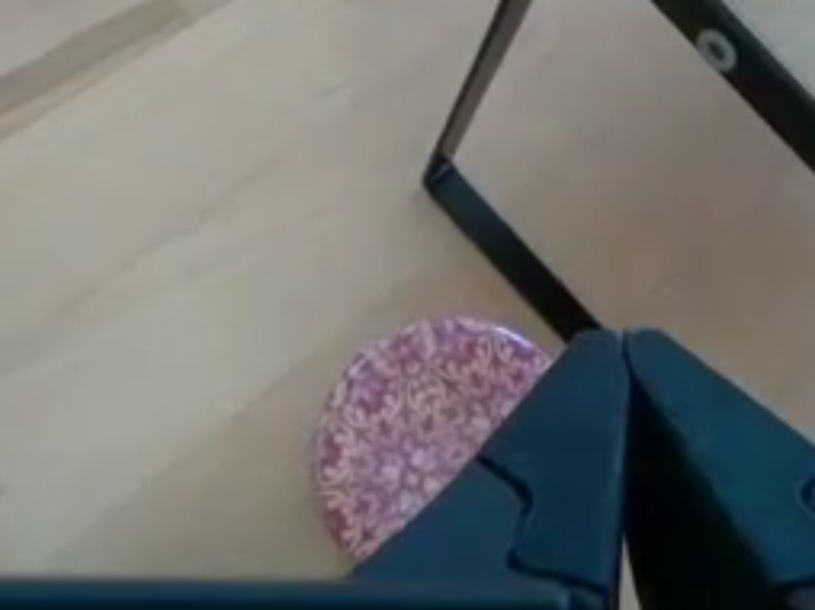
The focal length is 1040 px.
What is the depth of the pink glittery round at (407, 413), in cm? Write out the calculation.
True size ~ 5.4 cm
Opposite edges: (321, 500), (496, 325)
Apparent size = sqrt((496 - 321)**2 + (500 - 325)**2) = 247 px
Depth = focal length * true size / apparent size = 1040 * 5.4 / 247 = 22.7 cm
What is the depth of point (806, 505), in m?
0.07
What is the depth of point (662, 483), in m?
0.08
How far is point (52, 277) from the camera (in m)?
0.26
